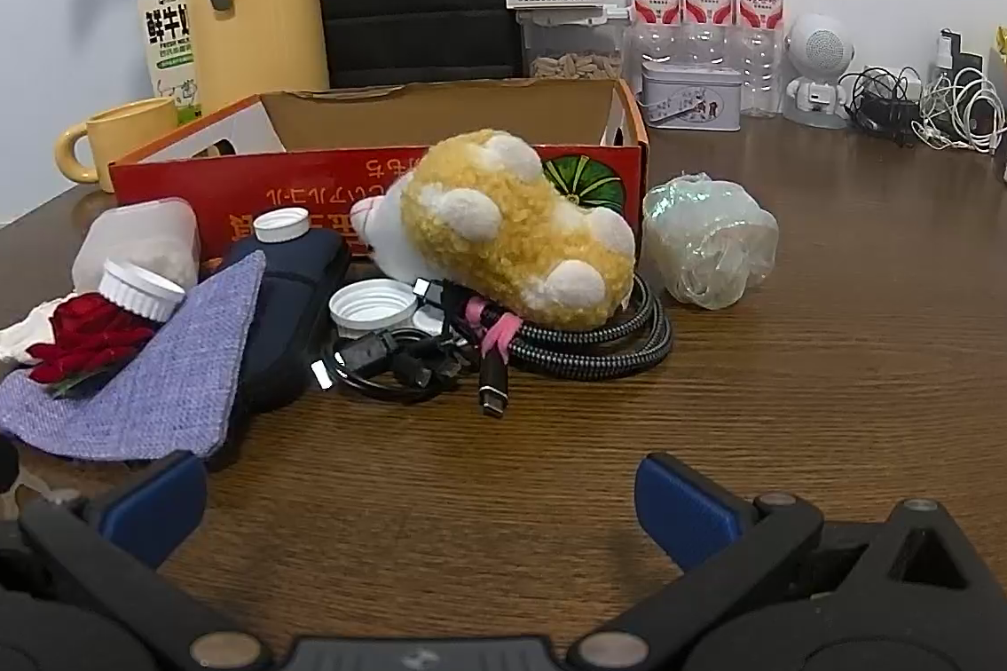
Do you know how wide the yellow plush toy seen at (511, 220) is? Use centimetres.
About 5.2 centimetres.
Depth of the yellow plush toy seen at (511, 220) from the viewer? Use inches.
About 9.6 inches.
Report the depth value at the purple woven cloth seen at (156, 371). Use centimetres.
About 24.8 centimetres.
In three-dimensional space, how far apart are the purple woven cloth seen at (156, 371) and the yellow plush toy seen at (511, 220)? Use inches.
About 6.0 inches.
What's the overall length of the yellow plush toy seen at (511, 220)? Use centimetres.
About 9.8 centimetres.
